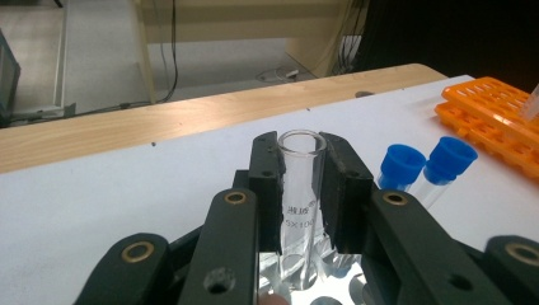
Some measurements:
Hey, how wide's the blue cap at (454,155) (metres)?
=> 0.015 metres
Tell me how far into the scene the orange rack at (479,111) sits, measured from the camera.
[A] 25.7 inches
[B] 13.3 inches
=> [B] 13.3 inches
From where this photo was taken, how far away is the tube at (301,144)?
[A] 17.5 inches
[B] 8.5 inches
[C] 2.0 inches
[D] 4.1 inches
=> [D] 4.1 inches
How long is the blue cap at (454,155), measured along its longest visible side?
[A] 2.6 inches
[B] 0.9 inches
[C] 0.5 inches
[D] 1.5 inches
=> [B] 0.9 inches
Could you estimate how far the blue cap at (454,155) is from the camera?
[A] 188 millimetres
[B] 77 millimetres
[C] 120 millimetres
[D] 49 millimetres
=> [C] 120 millimetres
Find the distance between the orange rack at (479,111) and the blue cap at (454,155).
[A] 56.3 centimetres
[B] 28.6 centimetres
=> [B] 28.6 centimetres
